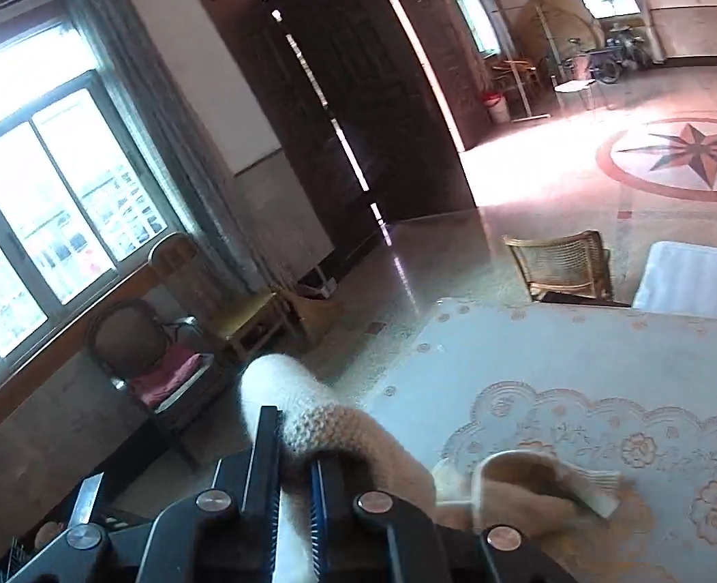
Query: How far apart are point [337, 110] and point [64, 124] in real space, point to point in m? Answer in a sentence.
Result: That's roughly 2.08 m.
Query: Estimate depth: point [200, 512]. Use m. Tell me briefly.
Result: Close to 0.07 m.
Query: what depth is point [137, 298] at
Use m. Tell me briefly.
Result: 2.20 m.
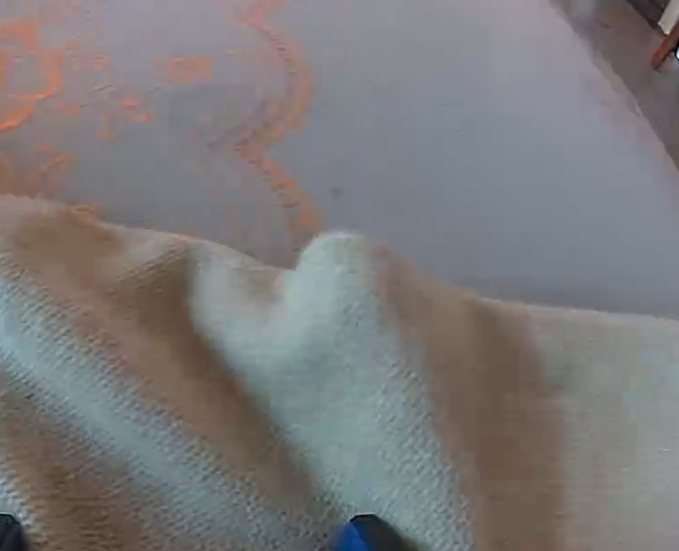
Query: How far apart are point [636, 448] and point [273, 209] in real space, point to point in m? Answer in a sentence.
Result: That's roughly 0.15 m.
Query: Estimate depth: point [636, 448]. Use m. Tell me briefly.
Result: Close to 0.16 m.
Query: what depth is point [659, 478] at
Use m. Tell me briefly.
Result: 0.16 m.
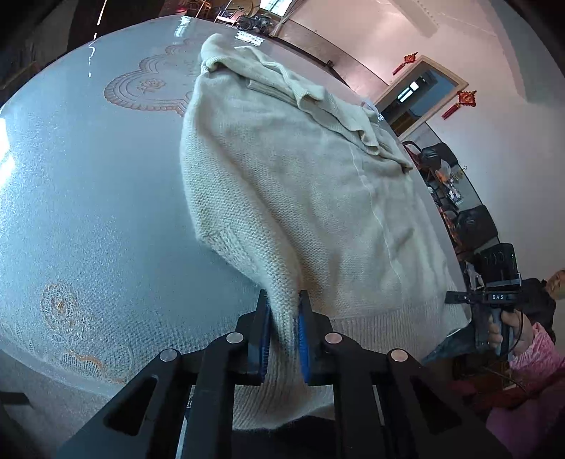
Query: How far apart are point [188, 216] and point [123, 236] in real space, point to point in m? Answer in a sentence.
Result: That's roughly 0.04 m.
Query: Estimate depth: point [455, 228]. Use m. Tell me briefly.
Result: Close to 2.15 m.
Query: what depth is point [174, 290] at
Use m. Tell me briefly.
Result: 0.10 m.
